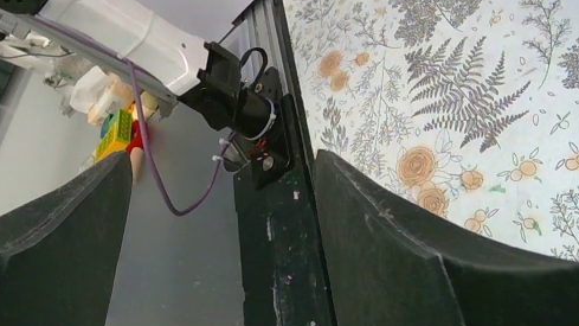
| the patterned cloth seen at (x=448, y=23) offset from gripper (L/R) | 23.3 cm to the right. |
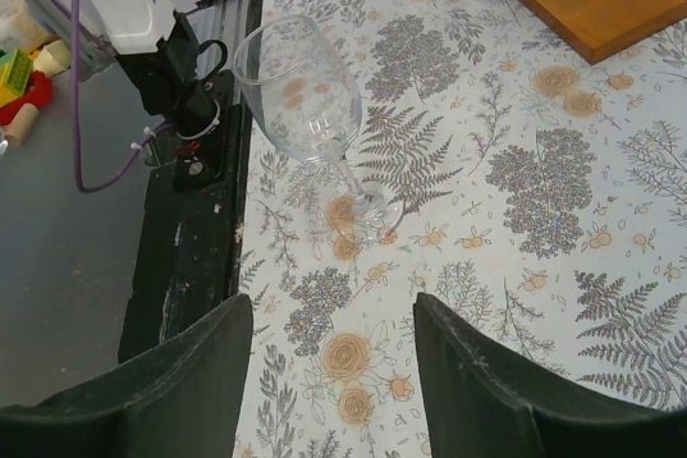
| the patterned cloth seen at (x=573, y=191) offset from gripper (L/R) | 19.6 cm to the right. |
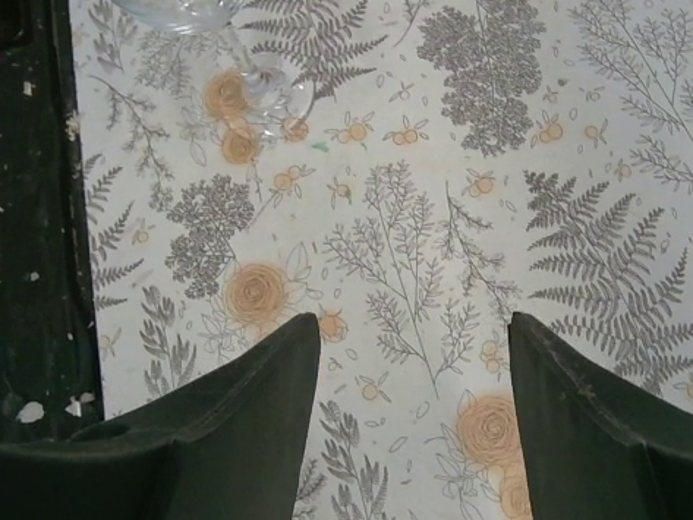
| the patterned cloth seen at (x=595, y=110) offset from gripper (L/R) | 11.9 cm to the right. |
